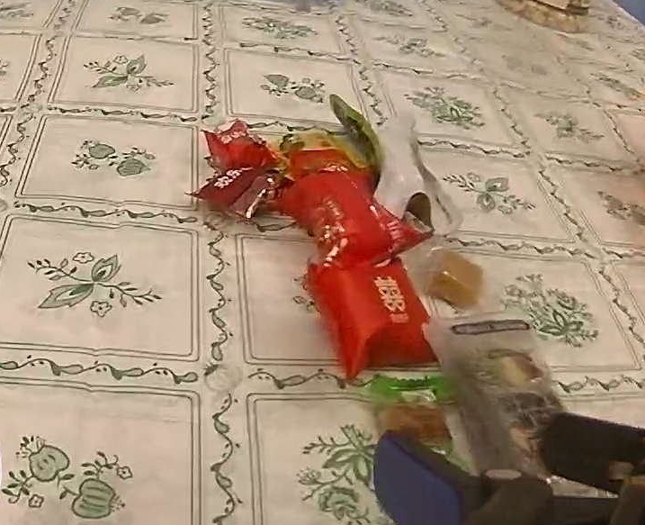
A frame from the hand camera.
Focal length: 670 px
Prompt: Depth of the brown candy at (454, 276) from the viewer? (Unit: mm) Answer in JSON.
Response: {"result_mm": 286}

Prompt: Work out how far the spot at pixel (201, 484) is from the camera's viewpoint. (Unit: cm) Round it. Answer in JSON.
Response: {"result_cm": 20}

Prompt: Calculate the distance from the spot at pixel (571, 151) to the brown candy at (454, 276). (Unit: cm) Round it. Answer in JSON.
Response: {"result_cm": 20}

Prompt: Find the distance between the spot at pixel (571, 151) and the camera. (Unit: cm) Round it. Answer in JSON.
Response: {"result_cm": 43}

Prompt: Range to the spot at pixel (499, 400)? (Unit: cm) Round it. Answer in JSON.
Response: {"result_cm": 23}

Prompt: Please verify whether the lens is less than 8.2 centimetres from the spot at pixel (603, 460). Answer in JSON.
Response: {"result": false}

